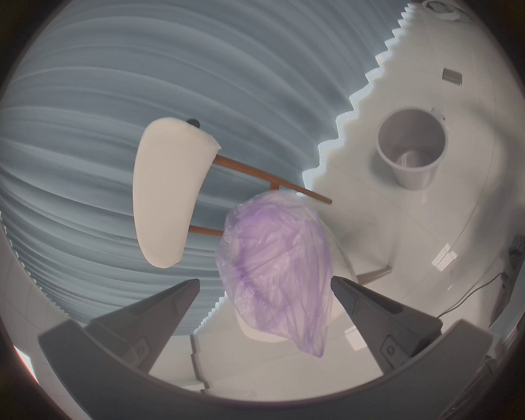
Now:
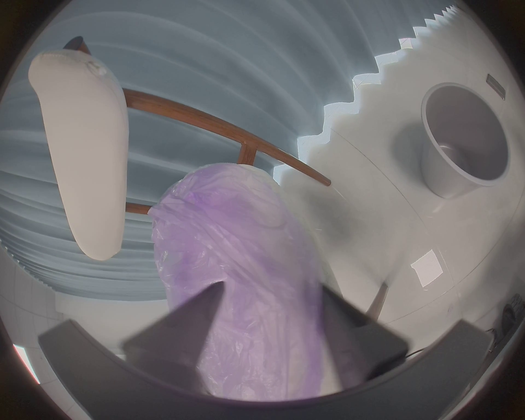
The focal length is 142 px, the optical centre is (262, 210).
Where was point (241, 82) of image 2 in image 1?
[260, 140]
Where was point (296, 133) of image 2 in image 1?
[300, 169]
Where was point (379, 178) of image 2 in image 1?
[366, 189]
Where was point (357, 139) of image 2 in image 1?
[345, 165]
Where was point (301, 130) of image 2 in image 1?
[304, 166]
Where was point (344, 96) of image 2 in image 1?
[330, 135]
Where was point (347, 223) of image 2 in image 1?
[349, 228]
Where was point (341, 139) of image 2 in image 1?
[335, 167]
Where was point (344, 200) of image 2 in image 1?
[344, 212]
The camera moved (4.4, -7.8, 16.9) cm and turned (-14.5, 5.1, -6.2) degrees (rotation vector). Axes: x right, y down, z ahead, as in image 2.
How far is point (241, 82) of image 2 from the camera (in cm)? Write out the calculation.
In image 1: (260, 140)
Lens distortion: too large to triangulate
Estimated depth ≈ 31.4 cm
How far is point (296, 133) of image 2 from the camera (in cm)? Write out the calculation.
In image 1: (300, 169)
Lens distortion: too large to triangulate
Estimated depth ≈ 52.5 cm
